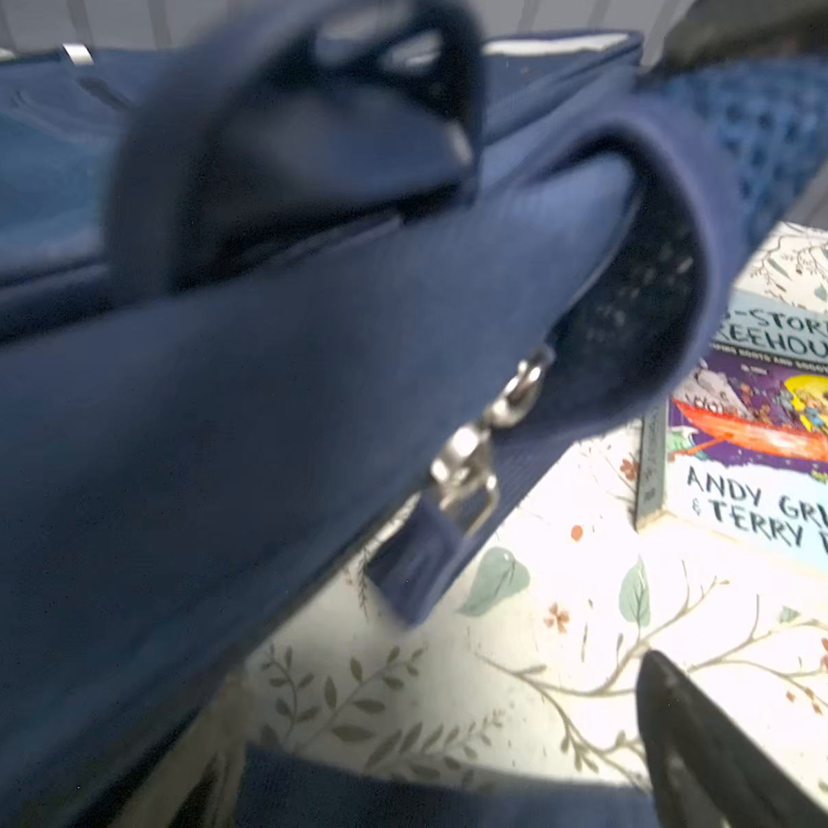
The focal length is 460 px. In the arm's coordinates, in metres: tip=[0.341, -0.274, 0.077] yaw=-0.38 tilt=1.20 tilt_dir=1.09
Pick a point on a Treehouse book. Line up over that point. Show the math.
Treehouse book: at (817, 501)
Spot straight below the gripper: (386, 729)
Error right in the picture ≈ 0.182 m
Error up in the picture ≈ 0.083 m
Picture right, in the arm's axes = (cos(yaw), sin(yaw)) = (cos(-0.38), sin(-0.38)) = (0.929, -0.371)
Picture up, in the arm's axes = (-sin(yaw), cos(yaw)) = (0.371, 0.929)
Move = error right · picture right + error up · picture up = 0.182 · (0.929, -0.371) + 0.083 · (0.371, 0.929) = (0.200, 0.010) m
New position = tip + move = (0.341, -0.274) + (0.200, 0.010) = (0.541, -0.264) m
Distance to move = √(0.200² + 0.010²) = 0.200 m
Lined up before the move (within 0.02 m)? 0.200 ≥ 0.02, so no
